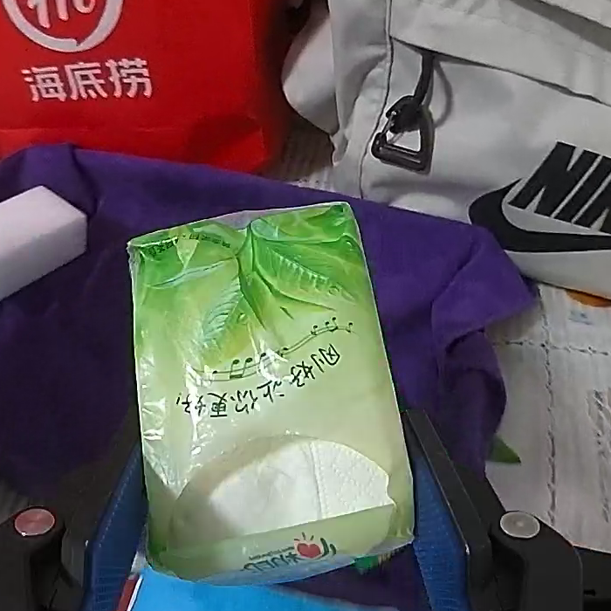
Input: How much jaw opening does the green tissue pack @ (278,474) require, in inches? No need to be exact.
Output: 2in
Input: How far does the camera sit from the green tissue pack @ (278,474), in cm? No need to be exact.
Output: 9cm
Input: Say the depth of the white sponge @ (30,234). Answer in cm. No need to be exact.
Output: 29cm
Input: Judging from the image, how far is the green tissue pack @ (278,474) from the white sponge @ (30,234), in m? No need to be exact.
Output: 0.26m
